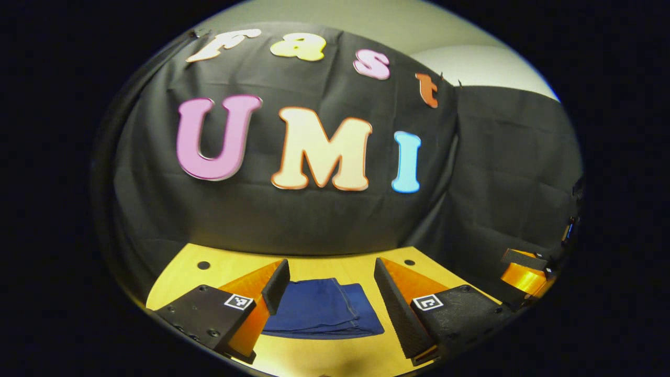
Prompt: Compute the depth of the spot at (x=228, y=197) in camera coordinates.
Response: 452 mm.

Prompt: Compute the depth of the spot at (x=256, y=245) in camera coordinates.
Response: 526 mm.

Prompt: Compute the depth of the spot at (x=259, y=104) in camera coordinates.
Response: 424 mm.

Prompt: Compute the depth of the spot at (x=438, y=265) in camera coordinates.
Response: 594 mm.

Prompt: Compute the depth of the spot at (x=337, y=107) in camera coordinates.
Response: 510 mm.

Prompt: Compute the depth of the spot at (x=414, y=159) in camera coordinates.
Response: 676 mm.

